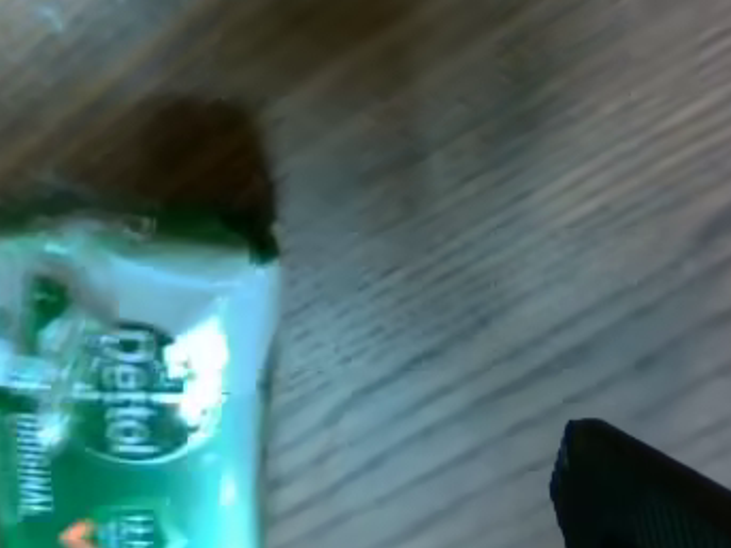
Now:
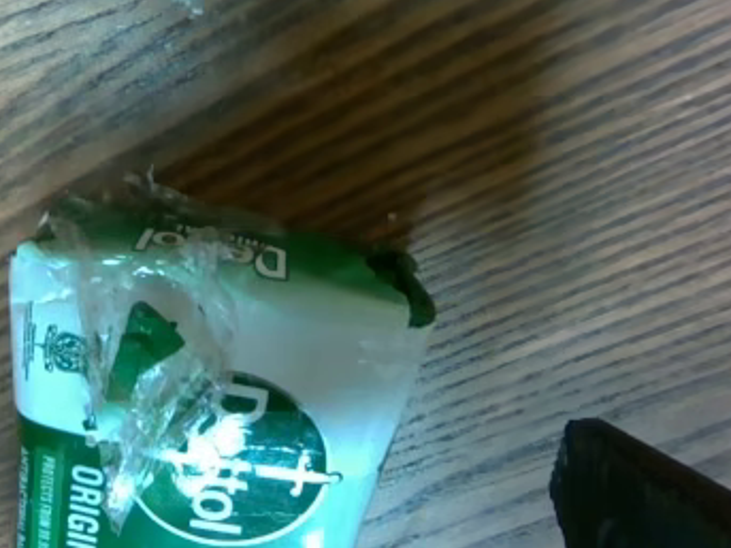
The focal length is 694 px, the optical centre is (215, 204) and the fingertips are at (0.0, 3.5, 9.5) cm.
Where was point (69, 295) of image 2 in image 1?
out of view
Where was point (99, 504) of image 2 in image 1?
[41, 442]
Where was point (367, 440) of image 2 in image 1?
[242, 363]
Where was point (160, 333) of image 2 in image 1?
[53, 297]
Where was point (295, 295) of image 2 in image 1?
[159, 252]
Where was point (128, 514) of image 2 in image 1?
[66, 448]
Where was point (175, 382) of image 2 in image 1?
[72, 335]
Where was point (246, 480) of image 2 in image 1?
[151, 407]
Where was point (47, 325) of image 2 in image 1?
out of view
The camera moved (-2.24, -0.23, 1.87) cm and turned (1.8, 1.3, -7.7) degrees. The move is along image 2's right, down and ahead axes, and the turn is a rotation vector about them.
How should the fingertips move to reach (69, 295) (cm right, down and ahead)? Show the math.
In image 1: out of view, so can't triangulate
Depth ≈ 9.1 cm
Right of the camera = (x − centre x) × depth ÷ focal length = (69 − 215) × 9.1 ÷ 694 = -1.9 cm
Down from the camera = (y − centre y) × depth ÷ focal length = (295 − 204) × 9.1 ÷ 694 = 1.2 cm
From the fingertips = (right, down, depth) − fingertips = (-1.9, 1.2, 9.1) − (0.0, 3.5, 9.5) = (-1.9, -2.3, -0.4) cm
Between the fingers? no
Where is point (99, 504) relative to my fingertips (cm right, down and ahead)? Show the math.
In image 1: (41, 442)
Lens distortion: small
With the camera's turn undone = (41, 442) rotated by (-1.8, -1.3, 7.7) degrees = (-10, 441)
Disparity in x = -10 − 99 = -109 px
Pixels from centre = -10 − 215 = -225 px
Depth = (focal length × move right − pixels from centre × move ahead) ÷ disparity = (694 × (-2.24) − (-225) × 1.87) ÷ (-109) = (-1554.56 − (-420.75)) ÷ (-109) = -1133.81 ÷ (-109) = 10.4 cm
Right of the camera = (x − centre x) × depth ÷ focal length = (99 − 215) × 10.4 ÷ 694 = -1.7 cm
Down from the camera = (y − centre y) × depth ÷ focal length = (504 − 204) × 10.4 ÷ 694 = 4.5 cm
From the fingertips = (right, down, depth) − fingertips = (-1.7, 4.5, 10.4) − (0.0, 3.5, 9.5) = (-1.7, 1.0, 0.9) cm
Between the fingers? maybe
